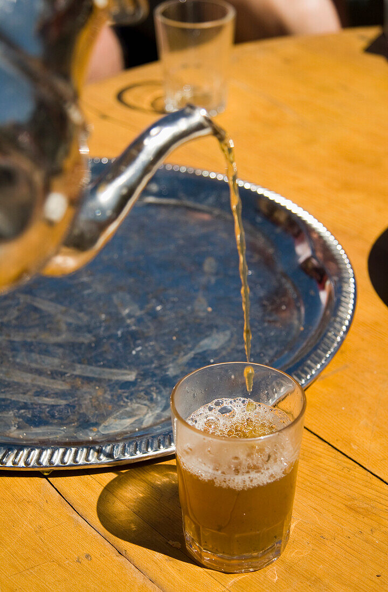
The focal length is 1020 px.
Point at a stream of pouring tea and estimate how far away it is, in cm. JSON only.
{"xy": [240, 246], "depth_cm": 58.2}
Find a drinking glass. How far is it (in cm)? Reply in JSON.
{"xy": [237, 463], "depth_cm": 47.5}
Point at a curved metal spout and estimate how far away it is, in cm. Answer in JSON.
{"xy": [125, 185], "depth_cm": 48.5}
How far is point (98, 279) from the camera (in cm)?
71.5
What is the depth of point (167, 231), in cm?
77.8
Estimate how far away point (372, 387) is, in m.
0.608
